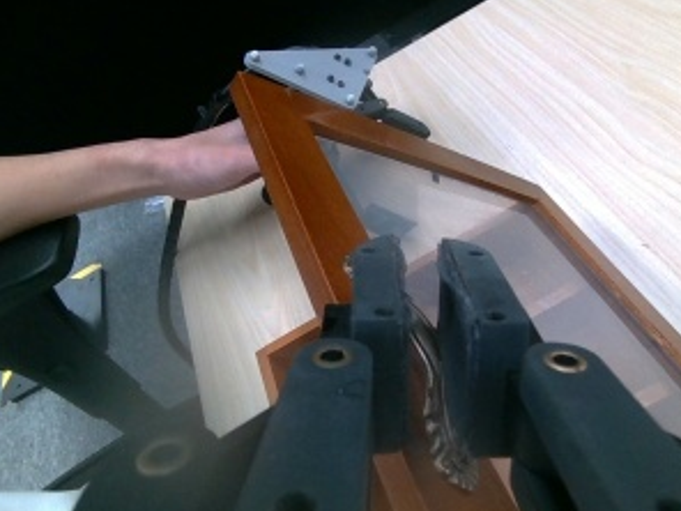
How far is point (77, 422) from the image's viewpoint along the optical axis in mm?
1316

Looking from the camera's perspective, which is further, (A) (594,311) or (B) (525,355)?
(A) (594,311)

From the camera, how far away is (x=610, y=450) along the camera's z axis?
0.054 metres

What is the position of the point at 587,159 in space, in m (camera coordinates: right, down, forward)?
(0.183, -0.071, 0.356)

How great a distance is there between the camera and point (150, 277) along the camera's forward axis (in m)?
1.512

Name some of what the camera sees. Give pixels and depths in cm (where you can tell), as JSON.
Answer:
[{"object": "lid", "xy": [288, 169]}, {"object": "small metal clasp", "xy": [435, 436], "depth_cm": 9.7}]

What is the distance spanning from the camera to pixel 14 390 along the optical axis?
57.09 inches

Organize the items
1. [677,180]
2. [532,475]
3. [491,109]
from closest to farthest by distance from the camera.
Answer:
[532,475] < [677,180] < [491,109]

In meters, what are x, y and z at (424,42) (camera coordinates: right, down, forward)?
(0.087, -0.218, 0.504)

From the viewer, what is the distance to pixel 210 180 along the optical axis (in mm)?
369

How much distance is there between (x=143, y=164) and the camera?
1.251 ft

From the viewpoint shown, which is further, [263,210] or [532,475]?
[263,210]

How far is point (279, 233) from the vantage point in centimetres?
44.0

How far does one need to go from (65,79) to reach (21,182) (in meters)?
0.281

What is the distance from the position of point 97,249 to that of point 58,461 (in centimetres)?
68.0

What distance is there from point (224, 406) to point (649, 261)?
0.304 metres

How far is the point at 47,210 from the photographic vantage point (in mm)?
396

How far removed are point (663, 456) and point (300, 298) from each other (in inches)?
13.63
